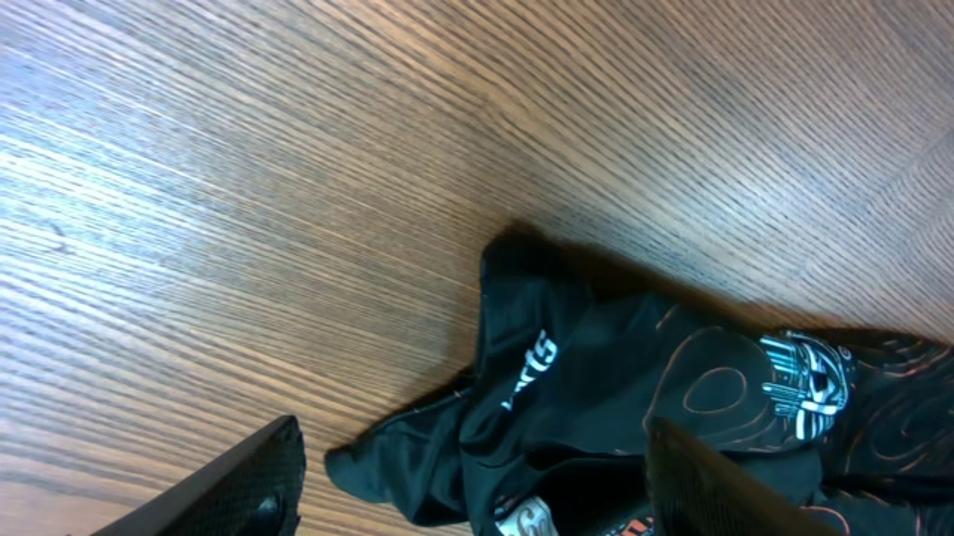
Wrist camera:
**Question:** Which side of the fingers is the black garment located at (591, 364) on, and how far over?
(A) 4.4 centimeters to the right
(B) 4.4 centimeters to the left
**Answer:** (A) 4.4 centimeters to the right

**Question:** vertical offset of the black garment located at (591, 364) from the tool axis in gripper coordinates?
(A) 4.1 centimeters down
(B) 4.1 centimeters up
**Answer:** (A) 4.1 centimeters down

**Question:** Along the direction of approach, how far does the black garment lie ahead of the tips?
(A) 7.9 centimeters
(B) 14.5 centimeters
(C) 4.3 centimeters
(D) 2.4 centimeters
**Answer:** (A) 7.9 centimeters

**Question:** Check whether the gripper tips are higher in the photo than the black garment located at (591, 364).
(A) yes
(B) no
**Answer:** (B) no

